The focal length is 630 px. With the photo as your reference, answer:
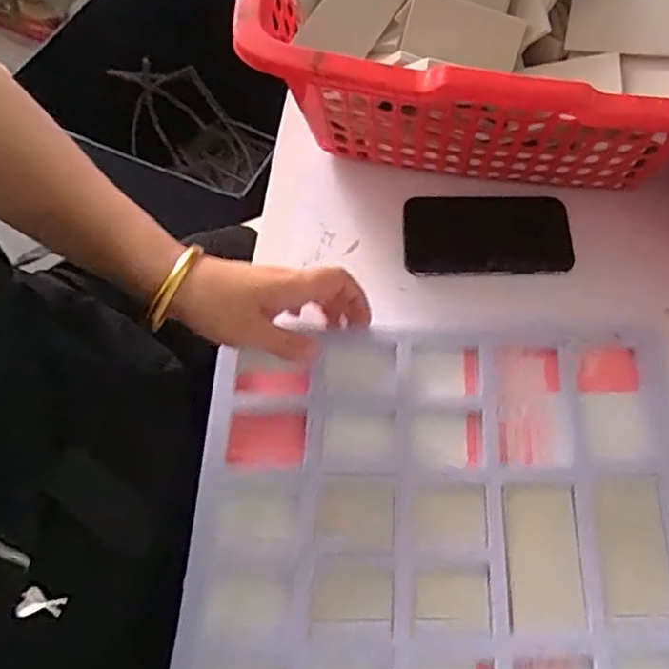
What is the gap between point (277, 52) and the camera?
0.399m

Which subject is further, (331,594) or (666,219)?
(666,219)

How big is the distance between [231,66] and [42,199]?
31.86 inches

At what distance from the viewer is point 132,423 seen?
46.4 centimetres

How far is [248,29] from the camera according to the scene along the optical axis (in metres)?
0.412

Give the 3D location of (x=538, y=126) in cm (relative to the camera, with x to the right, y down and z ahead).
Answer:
(15.4, -15.6, 43.7)

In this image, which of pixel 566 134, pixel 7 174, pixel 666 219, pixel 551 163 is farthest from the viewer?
pixel 666 219

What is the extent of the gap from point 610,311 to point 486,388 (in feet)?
0.426

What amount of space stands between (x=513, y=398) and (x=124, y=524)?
273 millimetres

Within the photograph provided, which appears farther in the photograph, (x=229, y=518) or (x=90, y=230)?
(x=229, y=518)

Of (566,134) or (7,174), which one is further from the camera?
(566,134)

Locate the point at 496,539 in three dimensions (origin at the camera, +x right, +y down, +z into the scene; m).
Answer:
(0.117, 0.140, 0.461)

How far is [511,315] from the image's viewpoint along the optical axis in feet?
1.691

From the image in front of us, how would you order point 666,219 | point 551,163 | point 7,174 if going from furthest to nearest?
point 666,219
point 551,163
point 7,174

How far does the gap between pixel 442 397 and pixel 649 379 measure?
17.1 cm

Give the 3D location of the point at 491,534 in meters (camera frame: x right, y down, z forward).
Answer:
(0.114, 0.136, 0.463)

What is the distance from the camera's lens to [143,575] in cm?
45.9

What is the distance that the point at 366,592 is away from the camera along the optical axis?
1.501ft

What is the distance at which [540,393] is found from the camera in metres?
0.496

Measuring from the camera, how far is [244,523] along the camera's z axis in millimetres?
475

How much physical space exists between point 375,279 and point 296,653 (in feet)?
0.851

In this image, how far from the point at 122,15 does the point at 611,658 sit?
3.692 ft

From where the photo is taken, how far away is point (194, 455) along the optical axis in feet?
1.593
